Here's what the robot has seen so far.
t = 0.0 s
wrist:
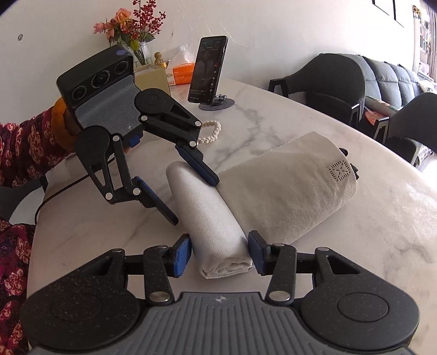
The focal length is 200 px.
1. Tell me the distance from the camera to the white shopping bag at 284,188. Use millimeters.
Roughly 187 millimetres from the viewpoint.
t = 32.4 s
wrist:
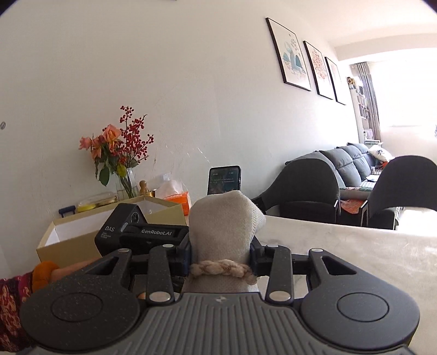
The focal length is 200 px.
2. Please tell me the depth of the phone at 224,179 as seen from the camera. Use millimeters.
I'd estimate 452 millimetres.
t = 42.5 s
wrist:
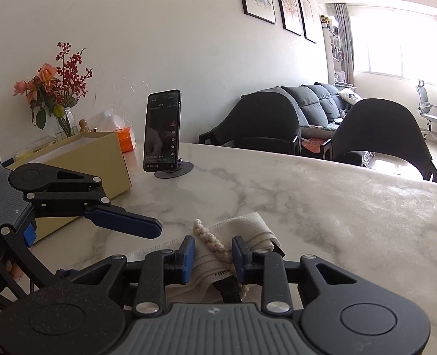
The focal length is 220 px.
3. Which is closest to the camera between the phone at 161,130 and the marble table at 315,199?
The marble table is nearer the lens.
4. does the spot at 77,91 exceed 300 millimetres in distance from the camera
yes
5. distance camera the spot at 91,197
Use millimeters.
Close to 153 millimetres.
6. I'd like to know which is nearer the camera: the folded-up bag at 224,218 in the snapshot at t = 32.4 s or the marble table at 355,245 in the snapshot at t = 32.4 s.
The folded-up bag sits closer.
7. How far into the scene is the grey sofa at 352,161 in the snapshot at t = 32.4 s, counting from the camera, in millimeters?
It's about 1978 millimetres away.
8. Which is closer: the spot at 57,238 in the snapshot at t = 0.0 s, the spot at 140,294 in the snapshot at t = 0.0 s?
That's the spot at 140,294 in the snapshot at t = 0.0 s.
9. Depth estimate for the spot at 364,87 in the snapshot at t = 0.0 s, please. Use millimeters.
Approximately 710 millimetres.
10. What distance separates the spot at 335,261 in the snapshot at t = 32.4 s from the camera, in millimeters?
Roughly 75 millimetres.
